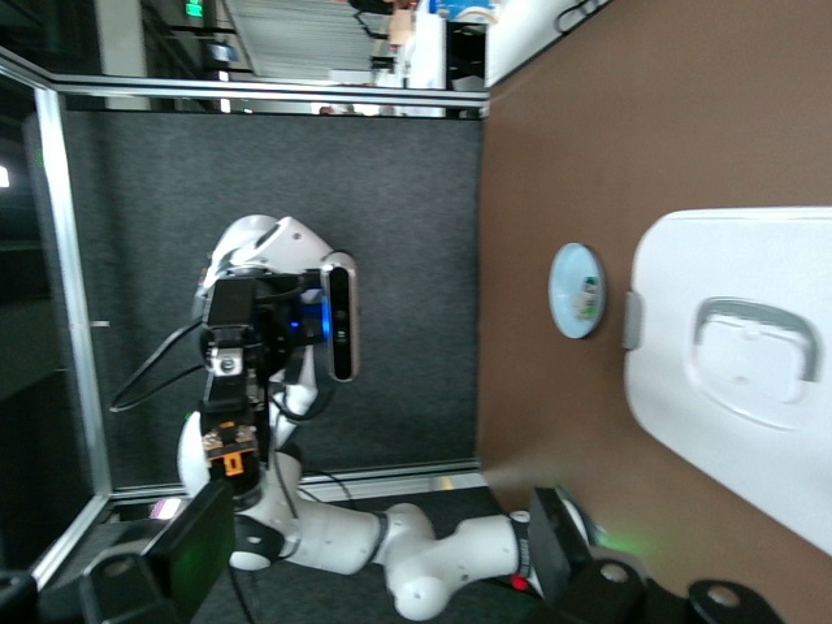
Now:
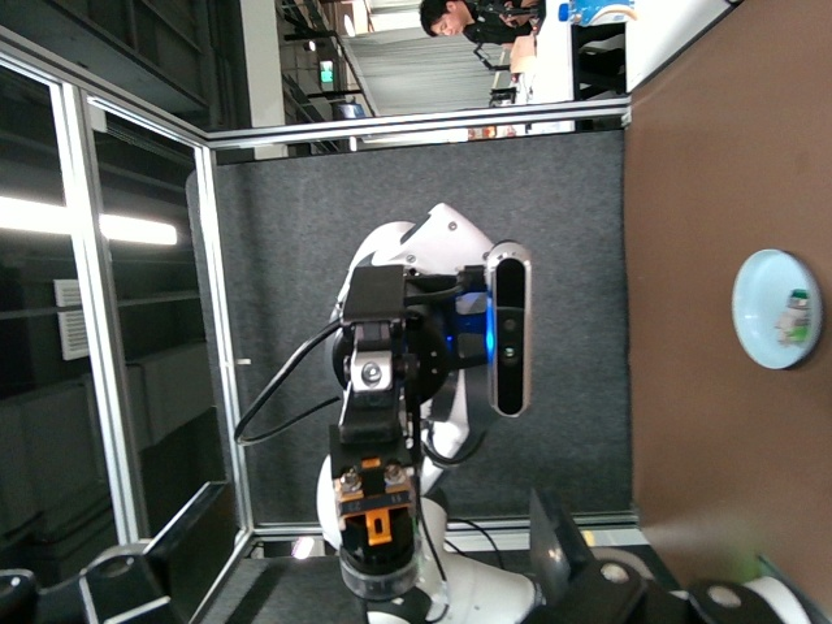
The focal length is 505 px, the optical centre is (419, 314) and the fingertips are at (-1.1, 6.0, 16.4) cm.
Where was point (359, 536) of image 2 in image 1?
[220, 470]
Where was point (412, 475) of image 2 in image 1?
[255, 430]
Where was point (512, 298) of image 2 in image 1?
[339, 298]
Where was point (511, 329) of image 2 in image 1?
[342, 317]
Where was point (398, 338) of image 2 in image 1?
[247, 337]
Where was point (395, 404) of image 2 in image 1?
[245, 384]
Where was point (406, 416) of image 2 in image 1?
[256, 388]
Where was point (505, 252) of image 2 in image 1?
[336, 262]
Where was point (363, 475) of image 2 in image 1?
[222, 432]
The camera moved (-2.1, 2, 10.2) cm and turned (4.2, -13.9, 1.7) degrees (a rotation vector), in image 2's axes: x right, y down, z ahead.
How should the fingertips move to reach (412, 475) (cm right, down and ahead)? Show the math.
In image 1: (255, 430)
Lens distortion: small, but there's too little parallax to triangulate reliably
Estimated depth ≈ 22.0 cm
Right of the camera = (x − centre x) × depth / focal length = (412 − 419) × 22.0 / 505 = -0.3 cm
Down from the camera = (y − centre y) × depth / focal length = (475 − 314) × 22.0 / 505 = 7.0 cm
From the fingertips = (right, down, depth) − fingertips = (-0.3, 7.0, 22.0) − (-1.1, 6.0, 16.4) = (0.8, 1.0, 5.6) cm
Would the fingertips close on that exact spot? no
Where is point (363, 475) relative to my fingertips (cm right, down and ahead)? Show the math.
In image 1: (222, 432)
Lens distortion: small
Corrected for the turn = (222, 432) rotated by (-4.2, 13.9, -1.7) degrees = (355, 467)
Parallax in x = 355 − 363 = -8 px, too small to triangulate
Estimated depth ≈ 21.5 cm
Right of the camera = (x − centre x) × depth / focal length = (363 − 419) × 21.5 / 505 = -2.4 cm
Down from the camera = (y − centre y) × depth / focal length = (475 − 314) × 21.5 / 505 = 6.9 cm
From the fingertips = (right, down, depth) − fingertips = (-2.4, 6.9, 21.5) − (-1.1, 6.0, 16.4) = (-1.3, 0.9, 5.1) cm
Would the fingertips close on that exact spot? no
